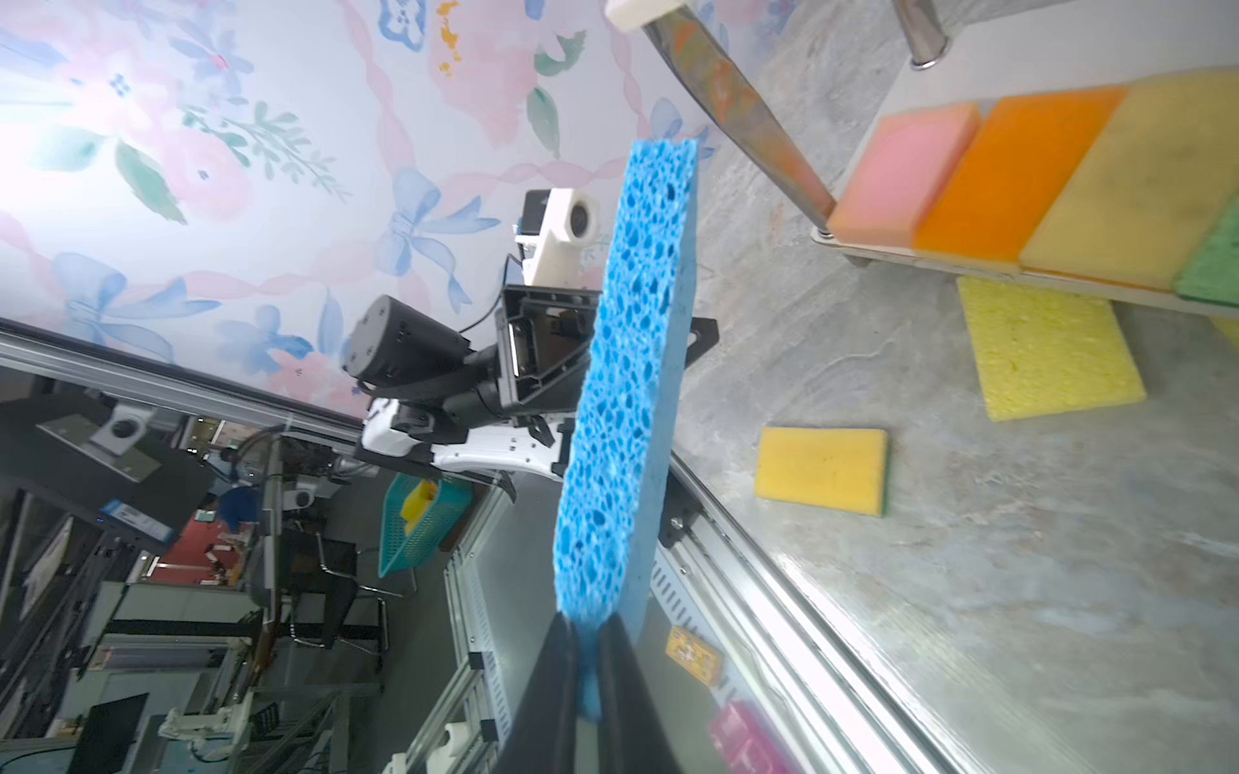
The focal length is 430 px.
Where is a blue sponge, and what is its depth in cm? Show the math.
Location: (630, 396)
Endpoints: (582, 685), (669, 142)
Span in pixels = √((669 - 582)² + (685 - 142)²) = 550 px
Real span ≈ 11.5 cm
Distance = focal length × real span / span in pixels = 430 × 11.5 / 550 = 9.0 cm
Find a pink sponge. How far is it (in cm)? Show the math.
Location: (918, 143)
Endpoints: (866, 148), (941, 191)
Span in pixels = √((941 - 866)² + (191 - 148)²) = 86 px
Real span ≈ 7.4 cm
Distance = focal length × real span / span in pixels = 430 × 7.4 / 86 = 37.0 cm
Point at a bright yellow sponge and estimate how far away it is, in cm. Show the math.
Location: (823, 469)
Endpoints: (758, 458), (885, 473)
Span in pixels = √((885 - 758)² + (473 - 458)²) = 128 px
Real span ≈ 11.8 cm
Distance = focal length × real span / span in pixels = 430 × 11.8 / 128 = 39.6 cm
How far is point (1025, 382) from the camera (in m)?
0.32
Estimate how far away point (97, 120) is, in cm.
45.7
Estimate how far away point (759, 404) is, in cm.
50.5
